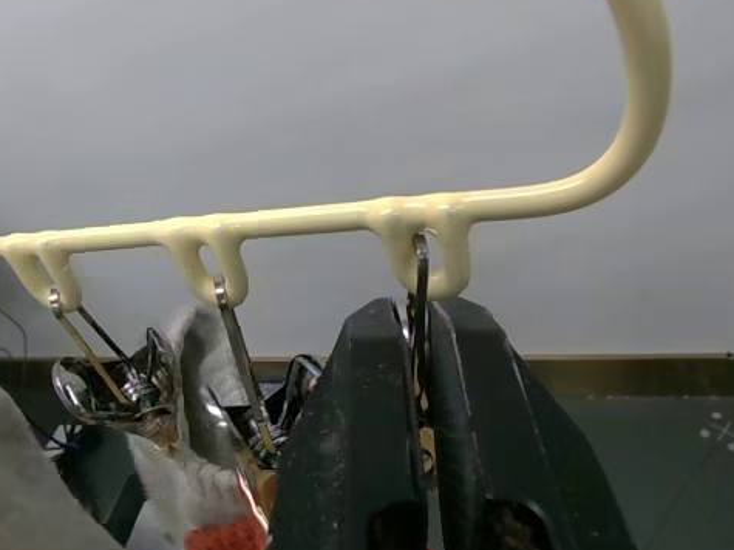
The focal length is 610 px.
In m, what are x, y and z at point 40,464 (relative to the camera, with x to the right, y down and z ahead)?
(-0.134, 0.078, 0.246)

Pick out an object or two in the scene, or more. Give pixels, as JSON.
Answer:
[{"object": "end clip", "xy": [416, 286]}]

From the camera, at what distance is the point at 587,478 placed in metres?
0.07

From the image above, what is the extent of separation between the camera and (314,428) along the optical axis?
0.07 m

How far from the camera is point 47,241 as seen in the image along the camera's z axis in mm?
141

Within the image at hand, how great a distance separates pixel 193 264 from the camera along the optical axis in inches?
4.88

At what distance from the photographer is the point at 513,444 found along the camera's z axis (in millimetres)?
66

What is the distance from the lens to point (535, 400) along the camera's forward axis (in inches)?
2.86

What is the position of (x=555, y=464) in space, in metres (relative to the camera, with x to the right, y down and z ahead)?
(0.020, 0.020, 0.065)

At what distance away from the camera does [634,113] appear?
0.09 meters

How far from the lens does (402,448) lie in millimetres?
66
